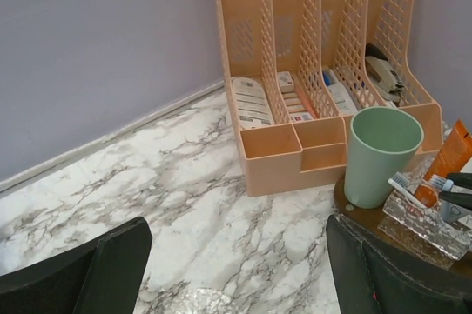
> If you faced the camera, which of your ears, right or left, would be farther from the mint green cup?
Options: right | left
right
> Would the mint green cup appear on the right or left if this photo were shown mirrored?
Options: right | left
left
